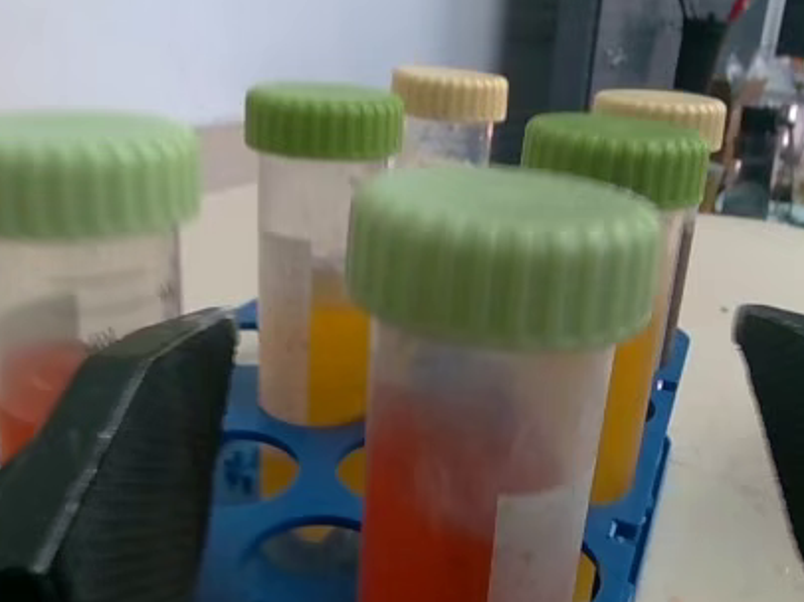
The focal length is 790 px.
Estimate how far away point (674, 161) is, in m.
0.133
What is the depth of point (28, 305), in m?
0.104
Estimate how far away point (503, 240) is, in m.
0.073
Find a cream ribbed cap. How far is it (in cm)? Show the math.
Position in the image: (434, 94)
Edges: (448, 121), (451, 70)
Size in pixels = sqrt((451 - 448)**2 + (121 - 70)**2) = 51 px
True size ~ 1.3 cm
Distance from the camera = focal length * true size / size in pixels = 790 * 1.3 / 51 = 20.1 cm
